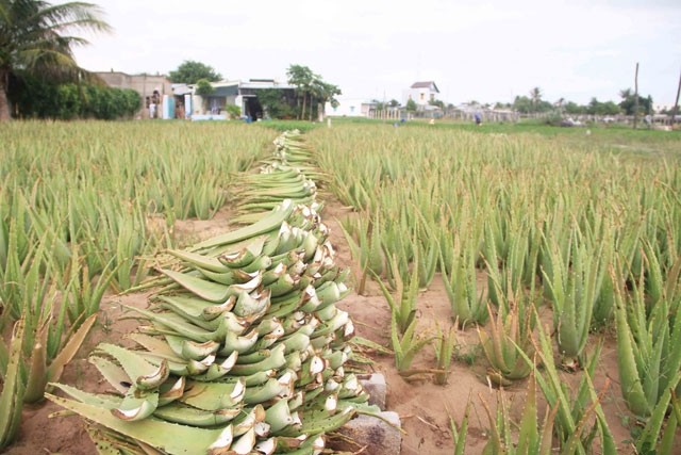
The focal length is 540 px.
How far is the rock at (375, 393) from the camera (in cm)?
171.4
